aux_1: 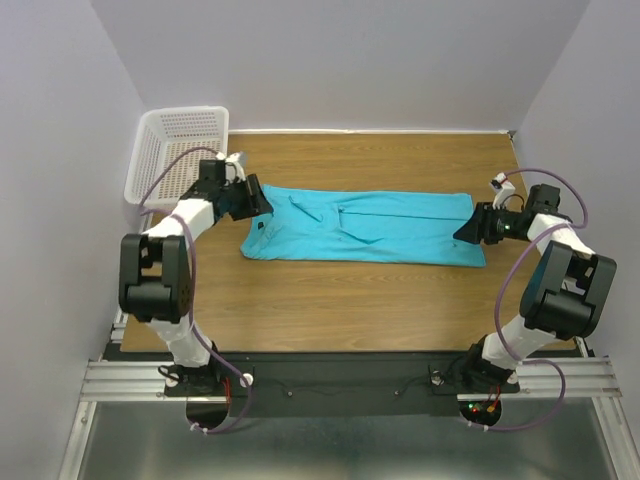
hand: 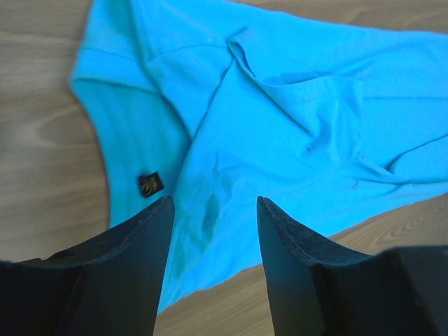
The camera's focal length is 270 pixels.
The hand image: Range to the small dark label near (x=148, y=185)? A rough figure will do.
It's about 0.20 m away.
